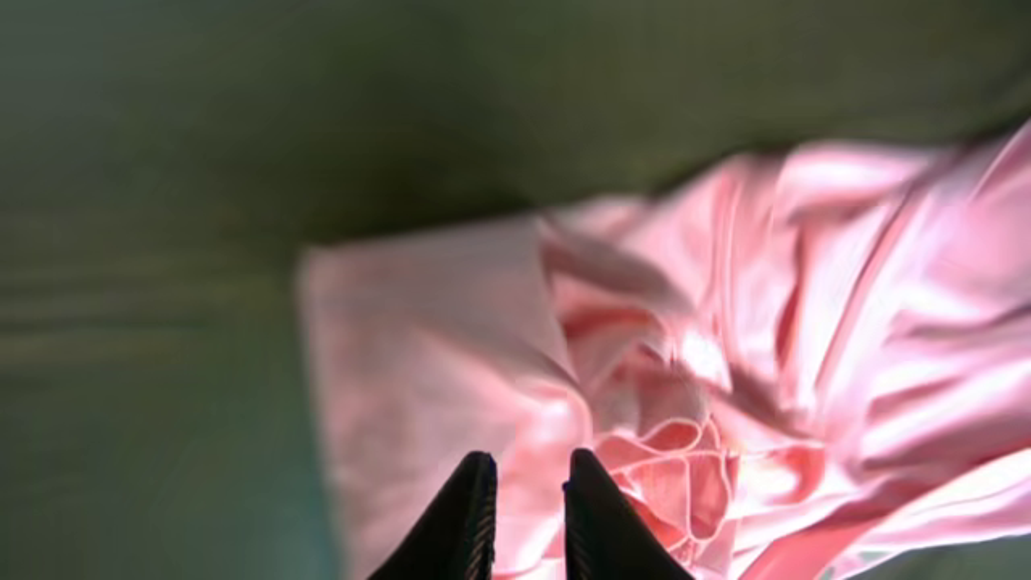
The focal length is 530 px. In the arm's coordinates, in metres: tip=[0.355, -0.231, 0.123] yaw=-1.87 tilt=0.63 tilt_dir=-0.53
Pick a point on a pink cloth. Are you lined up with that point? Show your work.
Pink cloth: pixel (757, 332)
Going straight down, the gripper lands at: (475, 424)
Offset right in the picture ≈ 0.121 m
Offset up in the picture ≈ 0.035 m
Picture right, in the arm's axes = (cos(yaw), sin(yaw)) = (cos(-1.87), sin(-1.87)) = (-0.295, -0.956)
Picture up, in the arm's axes = (-sin(yaw), cos(yaw)) = (0.956, -0.295)
Move = offset right × picture right + offset up × picture up = 0.121 × (-0.295, -0.956) + 0.035 × (0.956, -0.295) = (-0.002, -0.126) m
Target = tip + move = (0.355, -0.231) + (-0.002, -0.126) = (0.353, -0.357) m
Distance to move = √((-0.002)² + (-0.126)²) = 0.126 m
Lined up (within 0.02 m)? 0.126 ≥ 0.02, so no
